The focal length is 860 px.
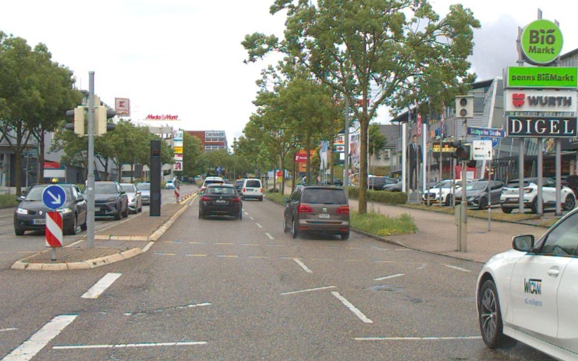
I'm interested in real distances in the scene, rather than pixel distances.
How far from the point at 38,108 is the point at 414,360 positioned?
4853 centimetres

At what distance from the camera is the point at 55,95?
191ft

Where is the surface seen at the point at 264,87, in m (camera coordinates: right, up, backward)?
(-1.58, 5.75, -56.02)

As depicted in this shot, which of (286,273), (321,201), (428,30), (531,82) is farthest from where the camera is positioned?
(531,82)

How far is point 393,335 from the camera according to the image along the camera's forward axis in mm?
9134

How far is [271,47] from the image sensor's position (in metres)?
35.2

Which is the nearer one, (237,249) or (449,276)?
(449,276)

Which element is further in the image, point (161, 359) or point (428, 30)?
point (428, 30)

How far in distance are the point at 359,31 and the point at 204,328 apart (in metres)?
23.7

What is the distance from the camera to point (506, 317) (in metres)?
8.06

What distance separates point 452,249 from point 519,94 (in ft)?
53.9

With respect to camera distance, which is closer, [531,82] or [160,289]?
[160,289]

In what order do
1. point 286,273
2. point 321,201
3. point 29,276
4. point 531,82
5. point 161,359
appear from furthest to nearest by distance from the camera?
point 531,82, point 321,201, point 286,273, point 29,276, point 161,359

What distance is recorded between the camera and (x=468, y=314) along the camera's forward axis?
421 inches

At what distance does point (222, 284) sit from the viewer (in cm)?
1336

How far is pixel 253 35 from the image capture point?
3614 centimetres

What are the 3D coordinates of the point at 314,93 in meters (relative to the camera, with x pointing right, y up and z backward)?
(1.59, 5.13, -53.72)

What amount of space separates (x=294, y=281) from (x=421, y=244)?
10.8m

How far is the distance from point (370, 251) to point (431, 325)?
12.1m

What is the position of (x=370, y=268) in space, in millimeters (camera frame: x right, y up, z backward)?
(1584, -1635, -16853)

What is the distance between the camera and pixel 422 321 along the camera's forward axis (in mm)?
10096

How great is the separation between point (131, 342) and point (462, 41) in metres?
26.4

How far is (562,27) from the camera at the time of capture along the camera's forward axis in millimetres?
36542
